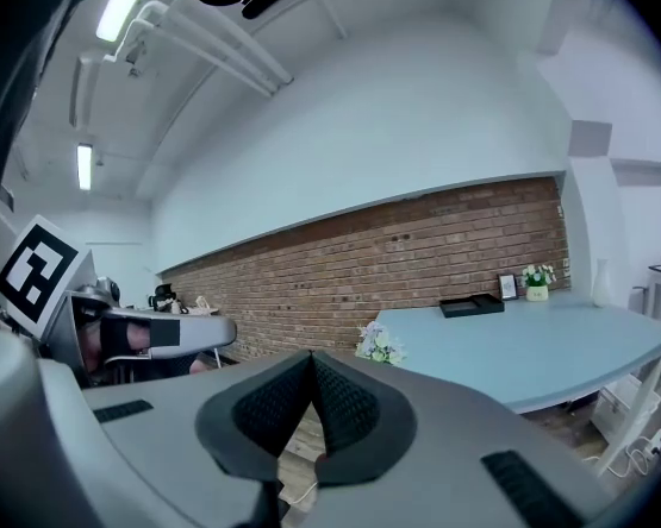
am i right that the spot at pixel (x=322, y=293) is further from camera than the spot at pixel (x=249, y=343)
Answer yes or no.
no
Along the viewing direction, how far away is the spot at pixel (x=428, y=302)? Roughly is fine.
Its depth is about 3 feet.
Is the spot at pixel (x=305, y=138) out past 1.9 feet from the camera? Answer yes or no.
yes
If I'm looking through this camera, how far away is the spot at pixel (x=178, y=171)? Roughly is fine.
Estimated at 7 feet.
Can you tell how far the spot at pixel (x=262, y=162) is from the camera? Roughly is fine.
Close to 4 feet.
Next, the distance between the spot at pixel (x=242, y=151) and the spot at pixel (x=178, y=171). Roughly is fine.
Around 6 feet.
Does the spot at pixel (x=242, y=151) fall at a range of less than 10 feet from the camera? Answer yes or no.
yes
